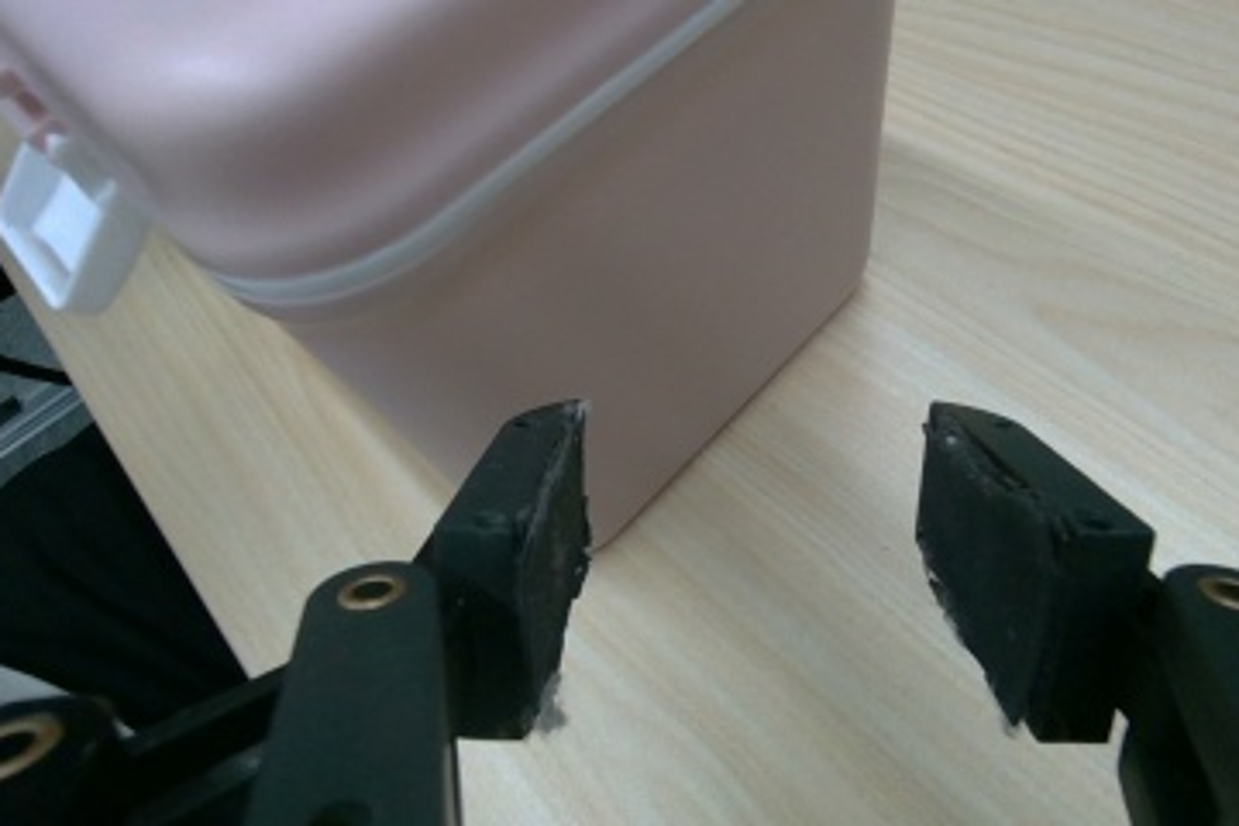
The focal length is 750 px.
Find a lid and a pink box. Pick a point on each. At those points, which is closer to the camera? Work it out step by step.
Lid: at (301, 129), depth ~ 9.2 cm
Pink box: at (528, 197), depth ~ 11.4 cm
Comparison: 9.2 < 11.4
Closer to the camera: lid
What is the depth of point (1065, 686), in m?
0.073
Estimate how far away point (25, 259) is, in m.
0.165
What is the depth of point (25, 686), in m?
0.275
